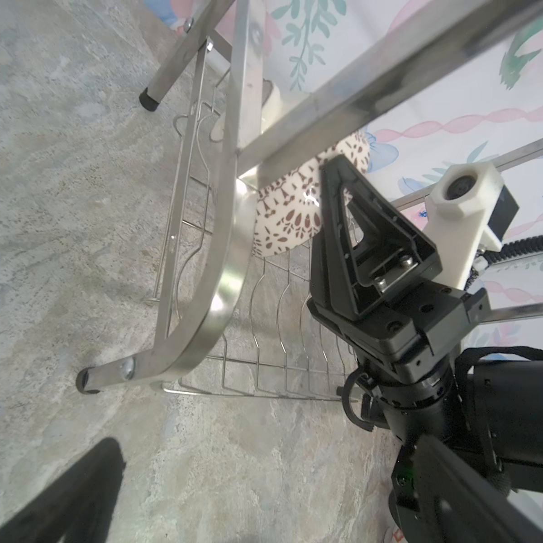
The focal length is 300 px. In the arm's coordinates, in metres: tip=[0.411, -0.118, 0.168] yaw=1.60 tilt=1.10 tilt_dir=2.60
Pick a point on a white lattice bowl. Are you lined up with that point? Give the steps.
White lattice bowl: pixel (288, 221)
Where the gripper would land if it went straight down: (95, 428)
Offset right in the image ≈ 0.035 m
Offset up in the image ≈ 0.100 m
Image right, in the arm's axes = (cos(yaw), sin(yaw)) = (cos(1.60), sin(1.60)) = (-0.029, 1.000)
Image up, in the arm's axes = (-sin(yaw), cos(yaw)) = (-1.000, -0.029)
Move = offset right × image right + offset up × image up = 0.035 × (-0.029, 1.000) + 0.100 × (-1.000, -0.029) = (-0.101, 0.032) m
Target = tip + move = (0.411, -0.118) + (-0.101, 0.032) = (0.310, -0.086) m
Distance to move = √((-0.101)² + 0.032²) = 0.106 m
Lined up (within 0.02 m)? 0.106 ≥ 0.02, so no
